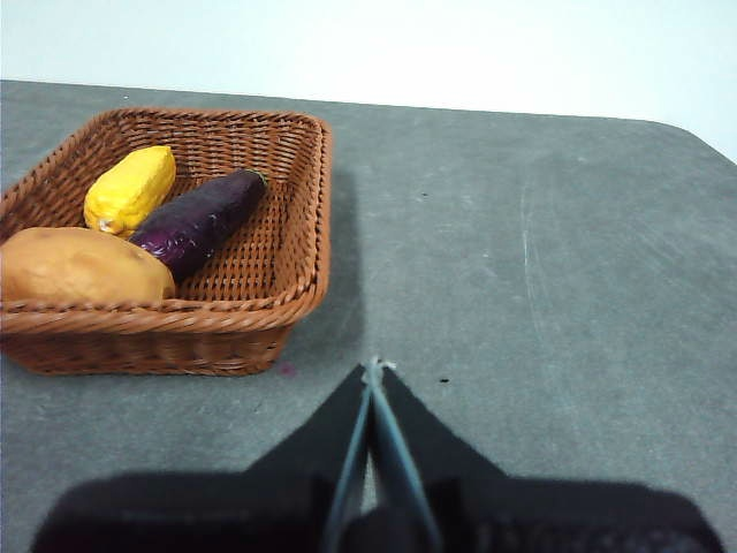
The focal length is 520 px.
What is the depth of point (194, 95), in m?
0.686
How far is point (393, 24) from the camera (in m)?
0.651
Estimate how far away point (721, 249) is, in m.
0.442
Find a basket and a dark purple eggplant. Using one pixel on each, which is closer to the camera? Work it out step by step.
Basket: pixel (232, 316), depth ~ 23.2 cm
Dark purple eggplant: pixel (185, 229), depth ~ 31.7 cm
Depths: 23.2 < 31.7
Closer: basket
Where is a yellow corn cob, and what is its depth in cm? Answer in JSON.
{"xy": [127, 192], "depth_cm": 34.2}
